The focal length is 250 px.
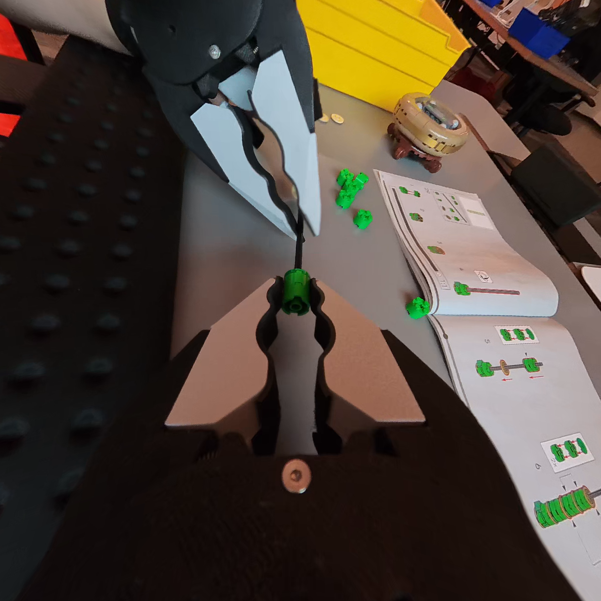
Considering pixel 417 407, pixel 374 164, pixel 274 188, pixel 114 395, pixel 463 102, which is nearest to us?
pixel 417 407

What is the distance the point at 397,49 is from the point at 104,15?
33.2 cm

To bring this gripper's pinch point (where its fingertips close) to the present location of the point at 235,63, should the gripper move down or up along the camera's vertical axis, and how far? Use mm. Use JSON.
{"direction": "up", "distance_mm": 122}

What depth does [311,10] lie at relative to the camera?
0.302 m

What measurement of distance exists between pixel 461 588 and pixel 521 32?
250.5cm

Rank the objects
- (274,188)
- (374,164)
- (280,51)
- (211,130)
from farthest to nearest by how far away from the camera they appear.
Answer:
(374,164), (274,188), (211,130), (280,51)

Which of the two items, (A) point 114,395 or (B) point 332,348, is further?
(A) point 114,395

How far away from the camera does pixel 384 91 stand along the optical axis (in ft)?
1.246

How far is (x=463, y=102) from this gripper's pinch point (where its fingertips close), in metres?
0.698

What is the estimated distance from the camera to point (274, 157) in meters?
0.258

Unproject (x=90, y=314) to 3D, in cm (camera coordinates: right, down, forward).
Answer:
(-10.2, 0.7, 12.2)

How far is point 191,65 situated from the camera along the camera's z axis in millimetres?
137

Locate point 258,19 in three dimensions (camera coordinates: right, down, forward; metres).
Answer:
(-0.021, -0.141, 0.126)

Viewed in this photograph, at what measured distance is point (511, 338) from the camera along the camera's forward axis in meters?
0.236

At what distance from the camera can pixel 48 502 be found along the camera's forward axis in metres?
0.090

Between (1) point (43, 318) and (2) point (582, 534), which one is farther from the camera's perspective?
(2) point (582, 534)

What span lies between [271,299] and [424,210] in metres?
0.270

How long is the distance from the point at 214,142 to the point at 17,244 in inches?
4.60

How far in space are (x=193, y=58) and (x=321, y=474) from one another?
195 mm

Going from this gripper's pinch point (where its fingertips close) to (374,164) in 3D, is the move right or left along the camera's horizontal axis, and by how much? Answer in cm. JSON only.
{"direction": "right", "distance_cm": 9.4}

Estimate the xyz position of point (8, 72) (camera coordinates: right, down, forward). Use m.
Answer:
(-0.356, -0.278, 0.307)

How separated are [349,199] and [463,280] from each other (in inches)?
5.24

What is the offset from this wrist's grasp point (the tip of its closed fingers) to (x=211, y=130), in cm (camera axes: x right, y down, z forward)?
(-5.3, -9.1, 0.1)

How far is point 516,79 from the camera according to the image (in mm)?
2149

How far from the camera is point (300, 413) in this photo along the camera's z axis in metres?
0.152

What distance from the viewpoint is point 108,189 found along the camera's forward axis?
156 millimetres

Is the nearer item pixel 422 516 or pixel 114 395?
pixel 422 516
